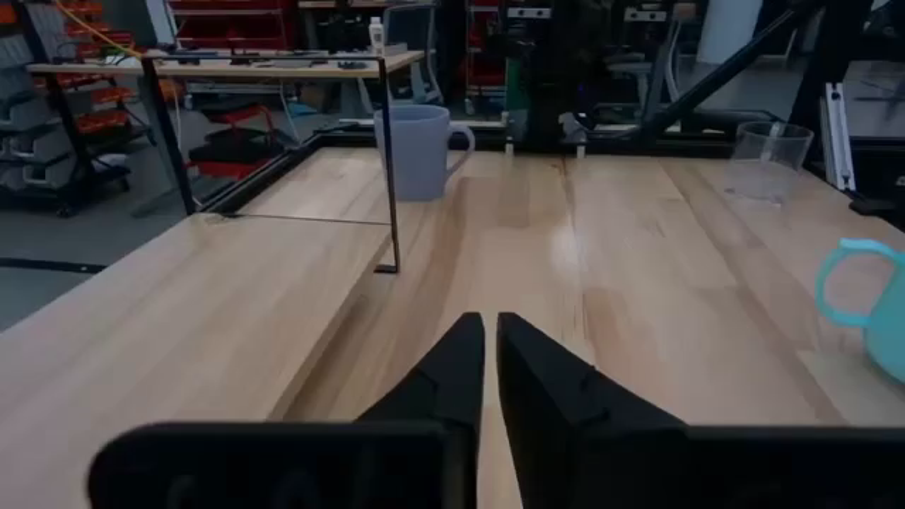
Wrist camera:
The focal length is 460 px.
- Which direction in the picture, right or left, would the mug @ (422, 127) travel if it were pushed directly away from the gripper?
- left
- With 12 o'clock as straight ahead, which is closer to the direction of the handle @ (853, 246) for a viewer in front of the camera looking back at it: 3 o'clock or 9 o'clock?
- 9 o'clock
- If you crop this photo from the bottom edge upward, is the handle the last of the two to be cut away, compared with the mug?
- no
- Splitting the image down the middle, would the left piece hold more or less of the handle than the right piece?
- less
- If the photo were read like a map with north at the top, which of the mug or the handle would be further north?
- the mug
